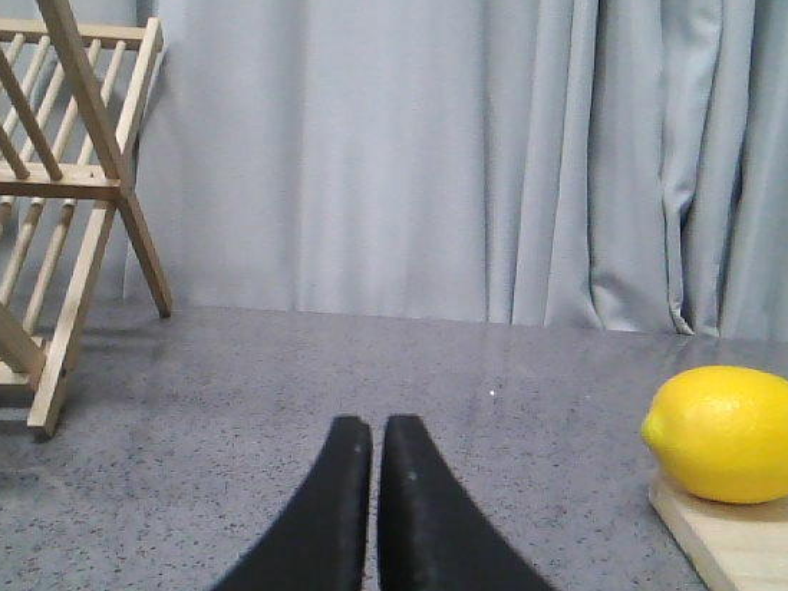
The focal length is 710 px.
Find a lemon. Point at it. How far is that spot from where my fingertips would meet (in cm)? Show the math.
Where the fingertips would meet: pixel (375, 466), depth ~ 11.6 cm
Lemon: pixel (737, 433), depth ~ 32.1 cm
Ahead = object depth - fingertip depth = 32.1 - 11.6 = 20.5 cm
Right of the fingertips ~ 16.2 cm
Down from the fingertips ~ 4.3 cm
Total distance = sqrt(ahead**2 + right**2 + down**2) = sqrt(20.5**2 + 16.2**2 + 4.3**2) = 26.5 cm
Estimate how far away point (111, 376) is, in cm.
52.6
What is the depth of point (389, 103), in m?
0.696
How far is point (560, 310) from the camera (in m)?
0.718
